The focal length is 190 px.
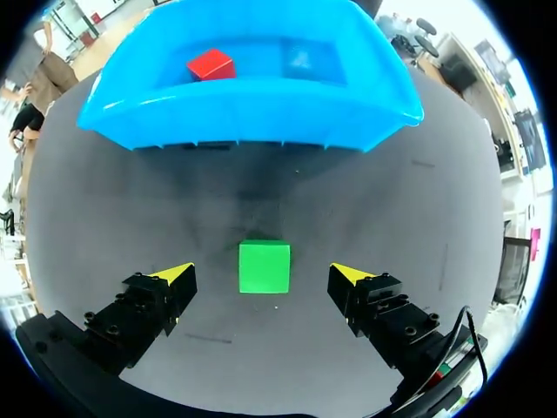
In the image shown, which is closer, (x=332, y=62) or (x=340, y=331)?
(x=340, y=331)

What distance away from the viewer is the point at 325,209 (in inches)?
5.26

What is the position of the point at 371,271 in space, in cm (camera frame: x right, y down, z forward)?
(8.5, 5.7, 12.9)

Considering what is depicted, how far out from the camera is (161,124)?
9.6 cm

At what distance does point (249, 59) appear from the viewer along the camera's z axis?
5.70 inches

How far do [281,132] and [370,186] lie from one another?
8.5 centimetres

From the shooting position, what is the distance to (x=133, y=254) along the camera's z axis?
12.5 cm

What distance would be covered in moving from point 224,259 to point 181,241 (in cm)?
3.7

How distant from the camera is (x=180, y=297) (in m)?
0.081

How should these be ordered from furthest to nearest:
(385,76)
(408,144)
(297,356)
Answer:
(408,144), (297,356), (385,76)

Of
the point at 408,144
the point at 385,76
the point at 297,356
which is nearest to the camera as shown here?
the point at 385,76

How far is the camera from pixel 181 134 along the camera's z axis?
0.377ft

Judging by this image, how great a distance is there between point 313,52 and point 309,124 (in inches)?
5.06

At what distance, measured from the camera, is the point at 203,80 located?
114 millimetres

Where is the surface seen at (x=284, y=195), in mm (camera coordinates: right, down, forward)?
(11, -6, 134)

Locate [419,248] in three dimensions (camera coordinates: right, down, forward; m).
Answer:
(0.148, 0.045, 0.131)

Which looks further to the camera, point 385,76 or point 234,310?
point 234,310

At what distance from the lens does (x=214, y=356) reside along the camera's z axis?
0.117 m

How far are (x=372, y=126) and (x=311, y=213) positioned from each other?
0.075 meters

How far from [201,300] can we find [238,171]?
10.5 cm

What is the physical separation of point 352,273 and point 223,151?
0.123 metres

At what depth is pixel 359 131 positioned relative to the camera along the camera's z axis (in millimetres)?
105
